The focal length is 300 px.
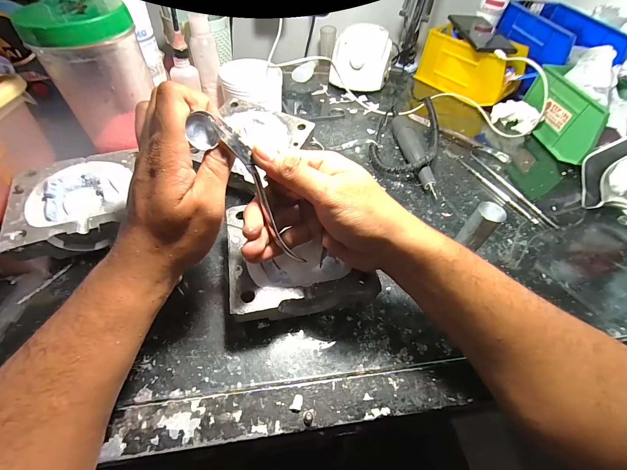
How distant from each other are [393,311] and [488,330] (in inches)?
3.65

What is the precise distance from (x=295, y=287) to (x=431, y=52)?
0.56 metres

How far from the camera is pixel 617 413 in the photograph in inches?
7.28

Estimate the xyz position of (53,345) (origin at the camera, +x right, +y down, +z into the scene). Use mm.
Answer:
(-158, 67, 179)

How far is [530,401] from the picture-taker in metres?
0.21

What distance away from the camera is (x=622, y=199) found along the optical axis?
38.5 cm

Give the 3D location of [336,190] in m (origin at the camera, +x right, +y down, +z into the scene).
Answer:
(0.016, -0.030, 0.199)

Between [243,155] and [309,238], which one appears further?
[309,238]

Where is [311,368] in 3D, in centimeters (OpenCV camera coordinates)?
(-0.2, 11.3, 25.0)

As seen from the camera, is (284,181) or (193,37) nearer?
(284,181)

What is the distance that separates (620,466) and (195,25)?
1.953 ft

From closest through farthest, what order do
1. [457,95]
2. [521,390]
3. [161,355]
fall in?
1. [521,390]
2. [161,355]
3. [457,95]

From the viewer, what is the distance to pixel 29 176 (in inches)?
11.92

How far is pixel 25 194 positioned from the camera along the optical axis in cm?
28.6

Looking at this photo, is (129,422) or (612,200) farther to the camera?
(612,200)

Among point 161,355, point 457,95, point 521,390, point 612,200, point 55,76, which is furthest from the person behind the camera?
point 457,95

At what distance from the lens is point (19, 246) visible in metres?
0.25

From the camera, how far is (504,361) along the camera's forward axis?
0.21 m

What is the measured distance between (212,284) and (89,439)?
0.14 meters

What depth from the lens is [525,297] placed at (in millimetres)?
204

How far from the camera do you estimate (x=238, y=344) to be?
25.5cm

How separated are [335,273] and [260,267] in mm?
67

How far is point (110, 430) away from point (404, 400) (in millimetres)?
222
